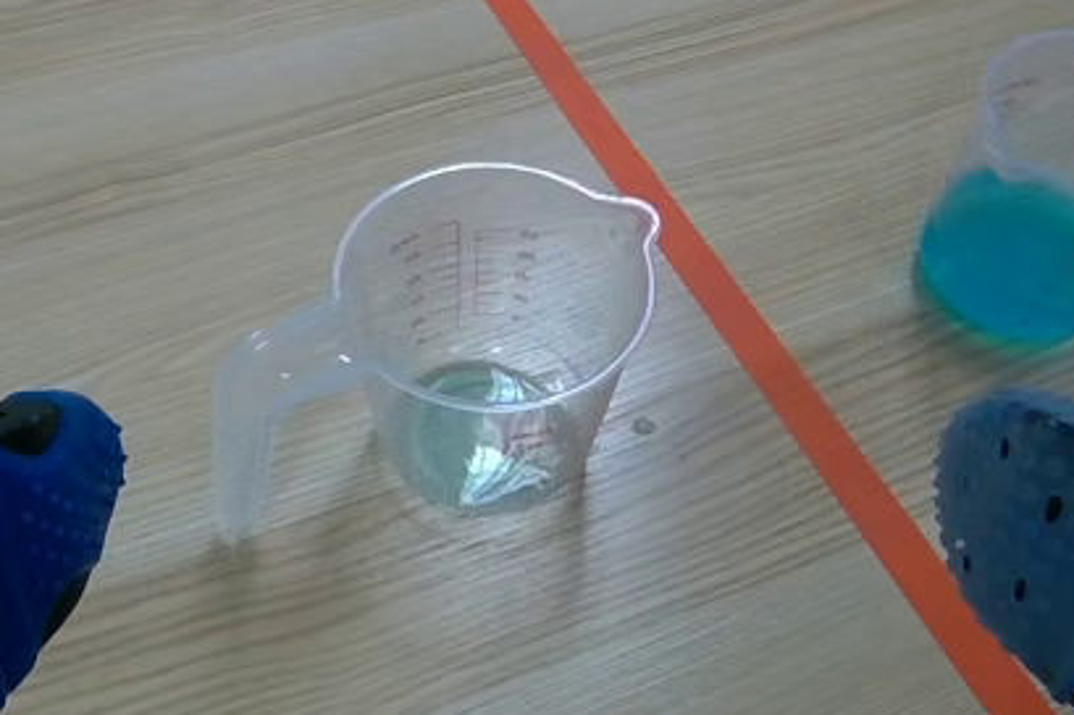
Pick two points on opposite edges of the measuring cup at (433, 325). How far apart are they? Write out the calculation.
Physical size ≈ 11.1 cm
Endpoints: (417, 177), (454, 509)
Size in the image = √((454 - 417)² + (509 - 177)²) = 334 px
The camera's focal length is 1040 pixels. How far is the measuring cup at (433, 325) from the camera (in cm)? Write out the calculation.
Distance from the camera = focal length · physical size / size in the image = 1040 · 11.1 / 334 = 34.6 cm
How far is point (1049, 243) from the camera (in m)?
0.354
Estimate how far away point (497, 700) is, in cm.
31.8
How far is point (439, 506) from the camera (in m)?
0.354
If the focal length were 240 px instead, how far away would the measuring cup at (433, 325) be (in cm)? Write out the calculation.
Distance from the camera = focal length · physical size / size in the image = 240 · 11.1 / 334 = 8.0 cm
